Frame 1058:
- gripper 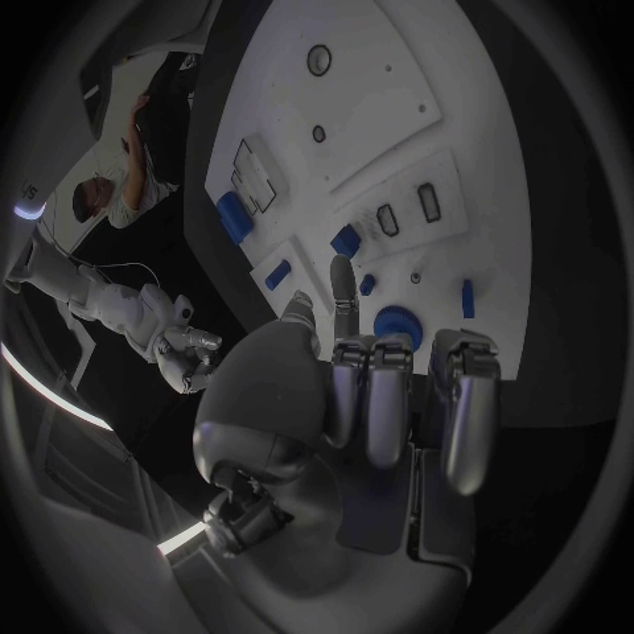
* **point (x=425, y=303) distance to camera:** 6.8 inches.
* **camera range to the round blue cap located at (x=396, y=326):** 7.9 inches.
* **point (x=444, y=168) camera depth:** 3.5 inches.
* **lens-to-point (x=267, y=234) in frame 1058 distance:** 10.1 inches.
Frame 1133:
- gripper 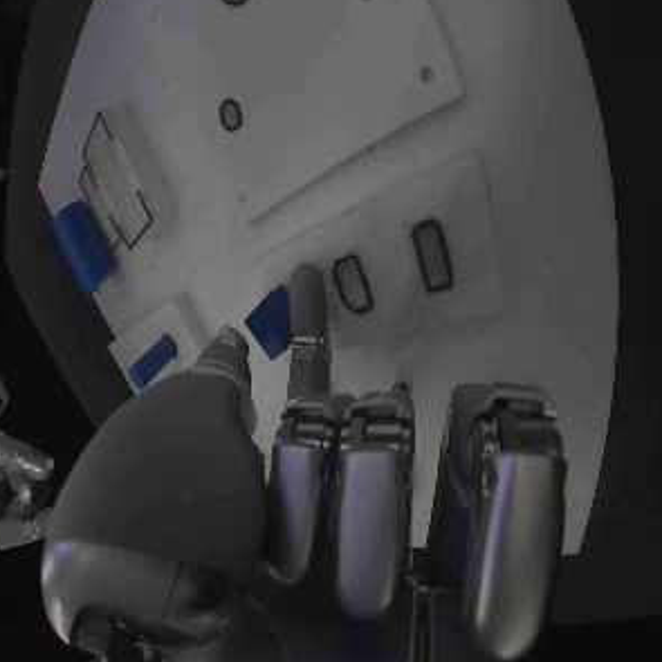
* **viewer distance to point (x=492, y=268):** 4.6 inches.
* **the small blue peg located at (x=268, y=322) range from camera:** 5.5 inches.
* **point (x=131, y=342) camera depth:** 9.5 inches.
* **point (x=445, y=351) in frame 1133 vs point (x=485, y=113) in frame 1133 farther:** Point (x=445, y=351) in frame 1133.
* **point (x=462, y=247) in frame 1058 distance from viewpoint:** 4.7 inches.
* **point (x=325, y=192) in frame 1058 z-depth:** 6.2 inches.
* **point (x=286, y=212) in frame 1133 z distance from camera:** 5.8 inches.
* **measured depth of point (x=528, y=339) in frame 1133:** 5.1 inches.
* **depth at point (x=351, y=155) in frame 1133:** 4.6 inches.
